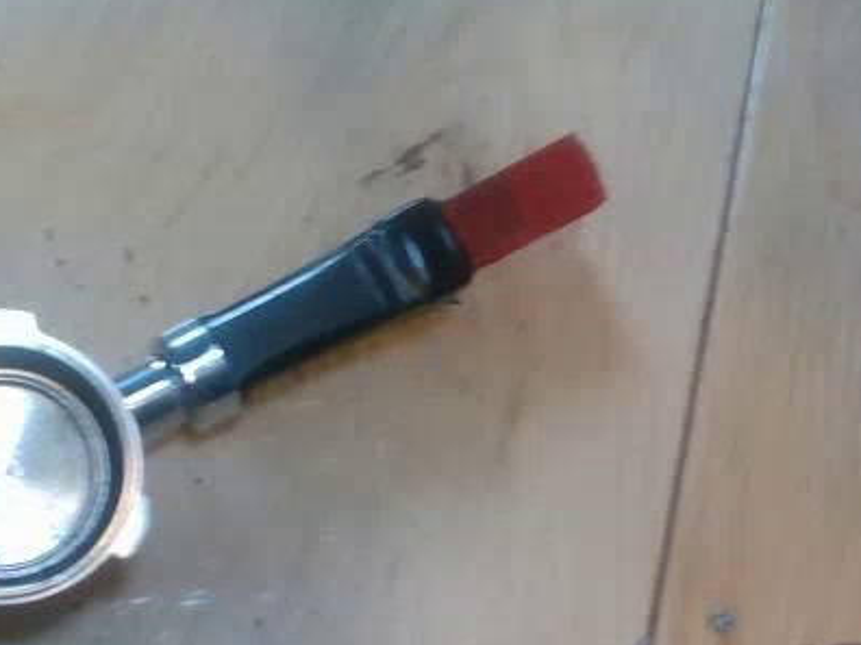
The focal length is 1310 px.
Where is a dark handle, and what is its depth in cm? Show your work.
Position in the image: (409, 257)
Edge pixels: (224, 351), (456, 235)
Size in pixels = √((456 - 224)² + (351 - 235)²) = 259 px
Actual size ≈ 6.9 cm
Distance = focal length · actual size / size in pixels = 1310 · 6.9 / 259 = 34.9 cm
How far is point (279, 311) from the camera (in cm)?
33.5
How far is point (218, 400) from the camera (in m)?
0.331
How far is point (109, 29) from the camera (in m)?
0.384
